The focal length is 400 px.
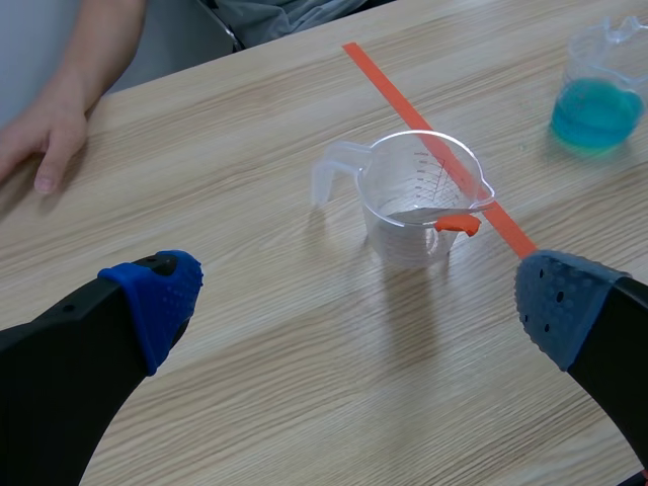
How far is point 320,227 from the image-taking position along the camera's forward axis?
1.250 ft

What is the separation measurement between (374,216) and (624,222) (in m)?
0.247

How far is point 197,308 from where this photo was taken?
0.347 m

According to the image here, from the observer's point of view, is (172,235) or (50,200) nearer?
(172,235)

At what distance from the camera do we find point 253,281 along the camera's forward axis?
1.170ft

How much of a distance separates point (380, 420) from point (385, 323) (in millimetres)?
75

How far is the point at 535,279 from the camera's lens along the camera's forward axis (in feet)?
0.326

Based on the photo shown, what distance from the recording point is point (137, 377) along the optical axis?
0.090 m

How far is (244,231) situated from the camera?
0.385 meters

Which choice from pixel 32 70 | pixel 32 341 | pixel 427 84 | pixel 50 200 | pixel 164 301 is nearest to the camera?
pixel 32 341

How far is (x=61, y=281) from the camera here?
371 millimetres

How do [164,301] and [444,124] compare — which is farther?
[444,124]

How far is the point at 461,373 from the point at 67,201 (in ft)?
1.395

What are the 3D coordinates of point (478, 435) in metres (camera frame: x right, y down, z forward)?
(0.107, 0.131, 0.279)

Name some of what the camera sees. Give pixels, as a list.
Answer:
- clear cup [419, 197]

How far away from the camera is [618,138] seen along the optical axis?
1.259ft

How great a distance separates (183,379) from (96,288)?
26.2 cm

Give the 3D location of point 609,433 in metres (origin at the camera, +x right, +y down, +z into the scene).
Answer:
(0.195, 0.127, 0.273)
